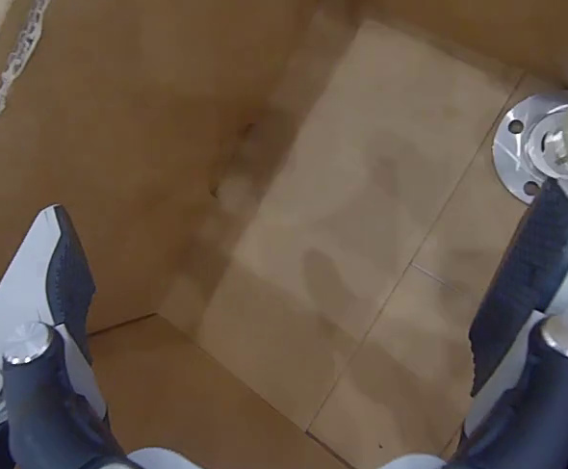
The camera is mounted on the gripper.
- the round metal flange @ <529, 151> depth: 21 centimeters
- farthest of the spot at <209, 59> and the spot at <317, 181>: The spot at <317, 181>
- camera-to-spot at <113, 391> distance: 23 centimeters
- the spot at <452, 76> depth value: 23 centimeters
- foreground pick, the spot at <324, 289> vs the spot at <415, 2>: The spot at <415, 2>
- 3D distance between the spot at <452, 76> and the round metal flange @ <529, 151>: 5 centimeters
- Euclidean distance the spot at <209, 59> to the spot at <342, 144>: 9 centimeters
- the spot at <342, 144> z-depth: 25 centimeters
